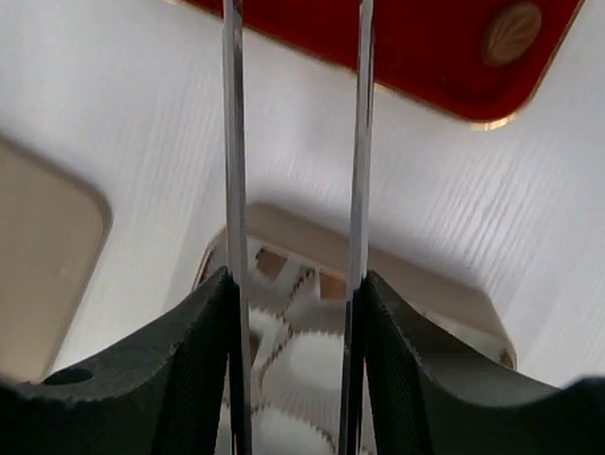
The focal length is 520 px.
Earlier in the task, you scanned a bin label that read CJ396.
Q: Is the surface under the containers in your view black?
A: No, the surface is a pale whitish grey.
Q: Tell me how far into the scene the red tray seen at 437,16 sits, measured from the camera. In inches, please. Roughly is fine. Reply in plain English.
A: Roughly 11 in from the viewpoint.
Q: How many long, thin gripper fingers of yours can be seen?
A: Two
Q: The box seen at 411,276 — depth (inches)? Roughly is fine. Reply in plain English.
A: About 12 in from the camera.
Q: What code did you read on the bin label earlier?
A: It was CJ396.
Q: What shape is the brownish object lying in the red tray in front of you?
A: Oval
